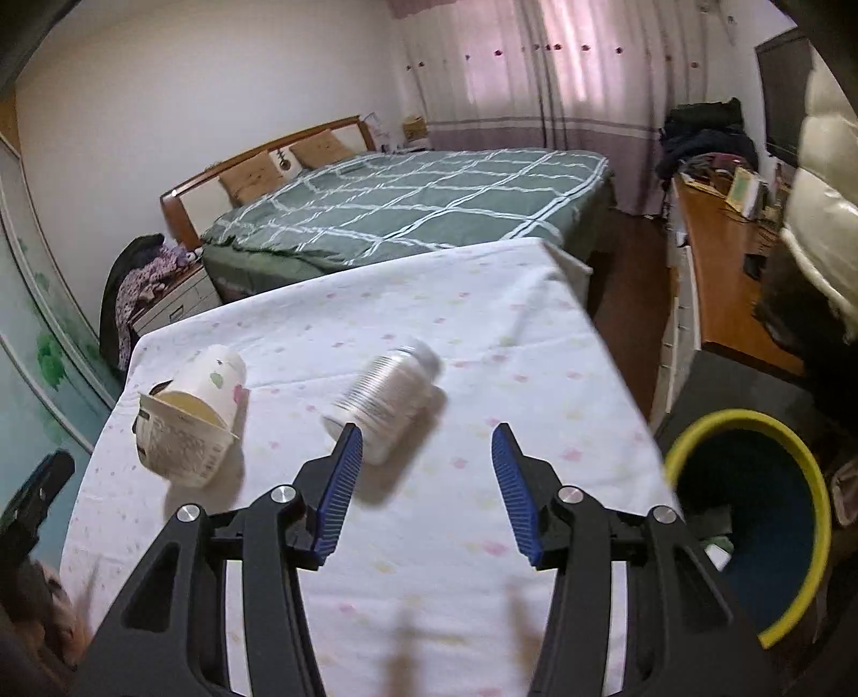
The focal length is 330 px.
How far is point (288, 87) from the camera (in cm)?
187.6
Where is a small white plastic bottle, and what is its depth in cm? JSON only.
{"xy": [384, 404], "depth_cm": 19.7}
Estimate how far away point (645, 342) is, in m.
1.27
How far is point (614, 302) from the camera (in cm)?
151.6
